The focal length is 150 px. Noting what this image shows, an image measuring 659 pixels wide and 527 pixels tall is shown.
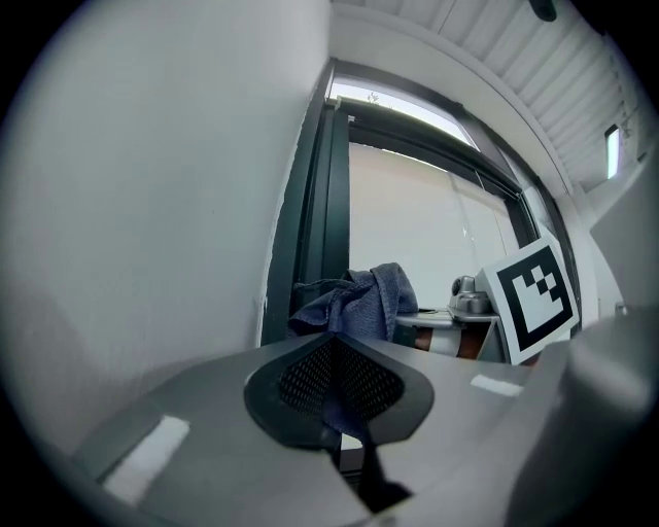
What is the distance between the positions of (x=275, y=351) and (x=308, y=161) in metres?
0.251

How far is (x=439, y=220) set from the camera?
0.351 meters

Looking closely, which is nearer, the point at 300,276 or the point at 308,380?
the point at 308,380

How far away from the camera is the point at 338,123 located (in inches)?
10.96

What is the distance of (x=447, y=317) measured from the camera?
0.298 feet

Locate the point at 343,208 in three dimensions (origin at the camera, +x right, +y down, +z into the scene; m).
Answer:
(0.016, -0.076, 0.222)

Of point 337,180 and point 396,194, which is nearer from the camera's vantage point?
point 337,180

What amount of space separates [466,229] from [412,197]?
0.200 meters

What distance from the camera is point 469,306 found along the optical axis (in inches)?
3.48

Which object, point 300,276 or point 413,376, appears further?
point 300,276

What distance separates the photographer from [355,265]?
0.922 ft

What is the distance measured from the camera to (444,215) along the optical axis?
360 millimetres

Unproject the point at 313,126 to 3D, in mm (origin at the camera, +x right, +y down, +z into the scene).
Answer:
(-37, -261, 248)

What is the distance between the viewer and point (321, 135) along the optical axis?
250 millimetres

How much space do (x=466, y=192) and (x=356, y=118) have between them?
1.438 feet

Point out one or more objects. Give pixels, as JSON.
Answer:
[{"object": "cloth", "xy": [357, 300]}]

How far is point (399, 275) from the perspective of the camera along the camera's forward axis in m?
0.124

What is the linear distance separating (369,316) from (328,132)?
1.097ft
